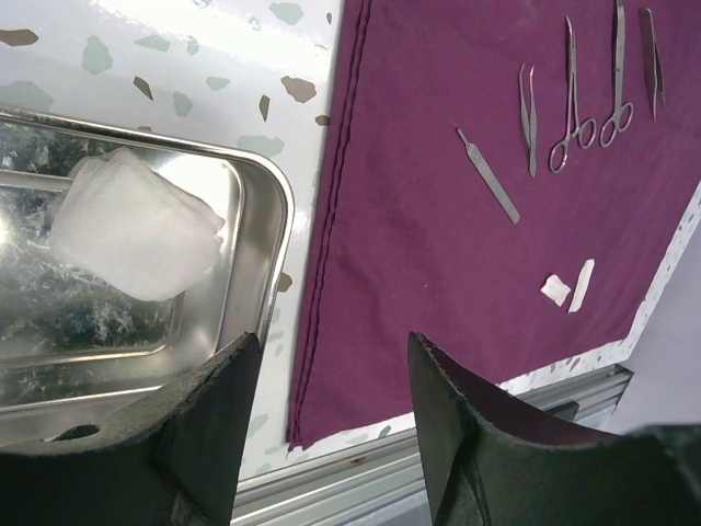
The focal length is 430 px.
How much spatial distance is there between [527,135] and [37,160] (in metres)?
0.33

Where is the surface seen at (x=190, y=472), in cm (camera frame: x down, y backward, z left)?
(4.0, -8.3, 3.3)

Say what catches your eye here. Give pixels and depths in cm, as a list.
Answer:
- gauze square [131, 225]: 19.2 cm

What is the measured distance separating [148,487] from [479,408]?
5.9cm

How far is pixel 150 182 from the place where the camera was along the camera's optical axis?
7.67 inches

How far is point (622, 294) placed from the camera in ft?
1.98

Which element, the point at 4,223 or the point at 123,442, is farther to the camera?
the point at 4,223

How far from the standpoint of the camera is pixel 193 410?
0.09 meters

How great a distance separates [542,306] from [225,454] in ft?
1.44

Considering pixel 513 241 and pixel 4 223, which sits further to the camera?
pixel 513 241

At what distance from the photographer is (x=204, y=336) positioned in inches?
9.95

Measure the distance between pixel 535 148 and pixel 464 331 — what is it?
17.4cm

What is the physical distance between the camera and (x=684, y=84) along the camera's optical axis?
0.45 meters

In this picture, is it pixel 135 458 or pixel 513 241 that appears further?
pixel 513 241

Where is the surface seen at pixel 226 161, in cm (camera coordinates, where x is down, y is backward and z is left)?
(-5.4, -22.0, 6.8)

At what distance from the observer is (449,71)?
0.27 m

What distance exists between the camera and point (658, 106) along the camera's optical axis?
1.455 feet

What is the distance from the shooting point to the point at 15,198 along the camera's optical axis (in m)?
0.18
